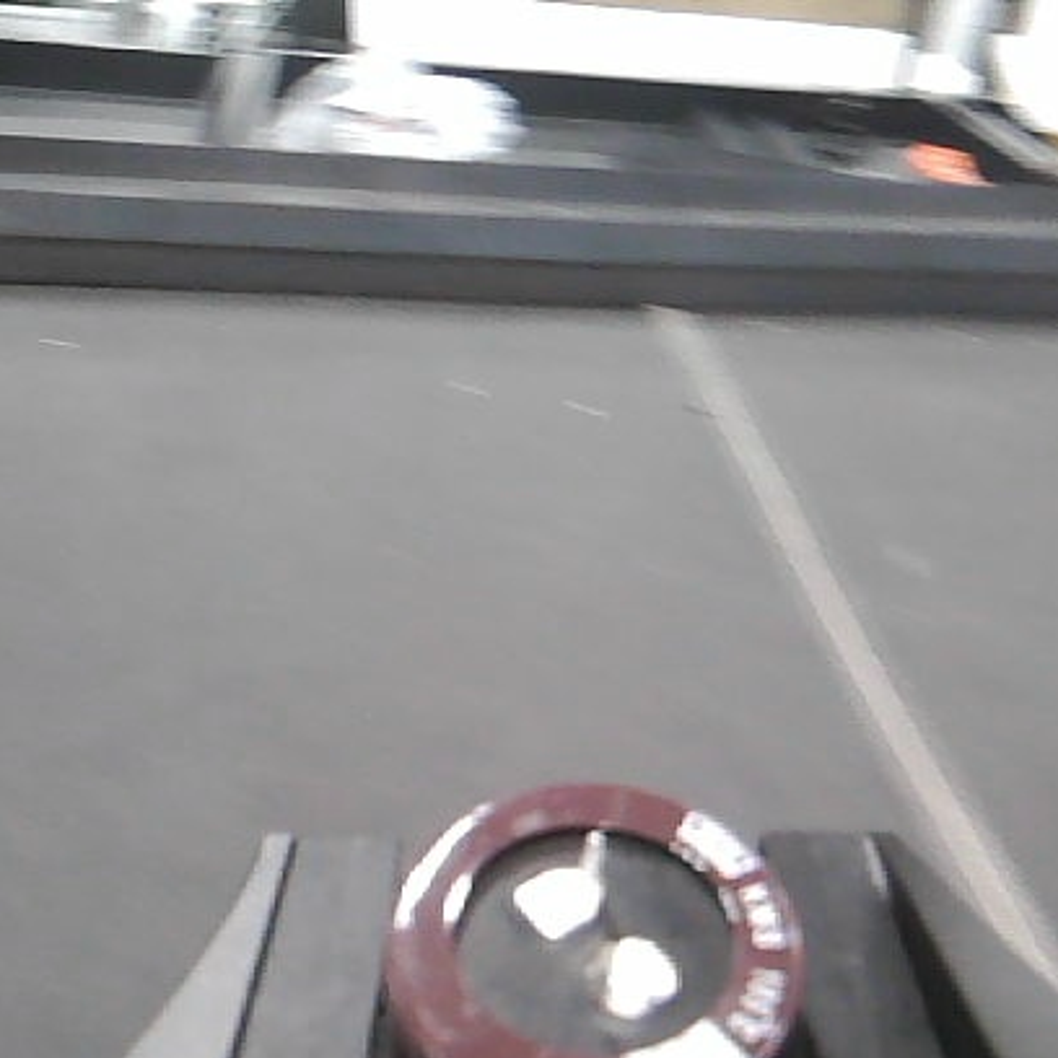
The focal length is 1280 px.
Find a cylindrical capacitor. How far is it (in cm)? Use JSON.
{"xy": [597, 952], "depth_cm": 9.6}
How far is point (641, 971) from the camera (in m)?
0.095
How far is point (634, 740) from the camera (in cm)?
64.2
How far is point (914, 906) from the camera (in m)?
0.104
